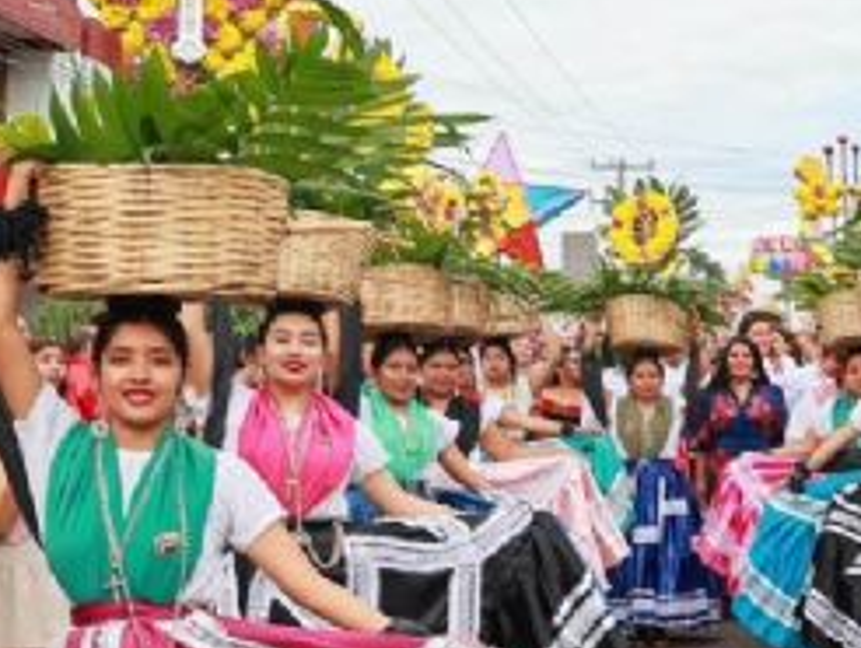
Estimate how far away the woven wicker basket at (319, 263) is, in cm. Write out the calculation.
Endpoints: (280, 244), (371, 260)
Actual size ≈ 30.1 cm
Size in the image = √((371 − 280)² + (260 − 244)²) = 92 px
Focal length ≈ 2300 px
Depth = focal length × actual size / size in the image = 2300 × 30.1 / 92 = 752.5 cm
